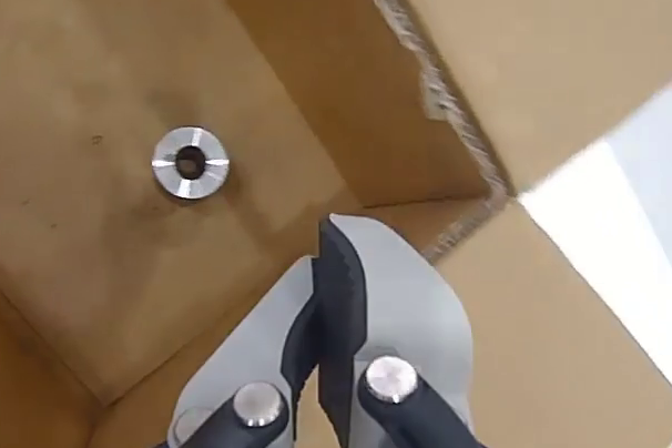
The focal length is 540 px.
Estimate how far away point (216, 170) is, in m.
0.335
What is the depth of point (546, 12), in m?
0.226
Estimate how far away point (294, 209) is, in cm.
35.9
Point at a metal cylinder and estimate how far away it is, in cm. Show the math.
Location: (191, 159)
Endpoints: (163, 136), (217, 189)
Apparent span = √((217 − 163)² + (189 − 136)²) = 76 px
True span ≈ 4.5 cm
Depth = focal length × true span / apparent span = 540 × 4.5 / 76 = 32.0 cm
